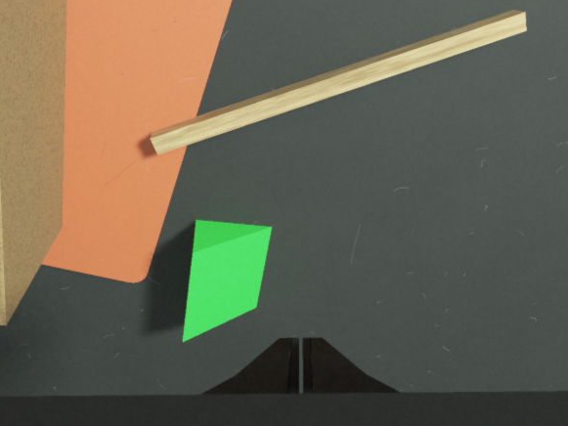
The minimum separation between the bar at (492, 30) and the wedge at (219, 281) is 5.0 cm.
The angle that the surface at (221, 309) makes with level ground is 37°.
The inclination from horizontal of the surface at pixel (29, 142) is 90°.
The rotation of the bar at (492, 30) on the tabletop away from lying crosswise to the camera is 18°.
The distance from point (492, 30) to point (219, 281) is 20.3 cm.
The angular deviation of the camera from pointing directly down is 30°.
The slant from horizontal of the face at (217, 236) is 90°.
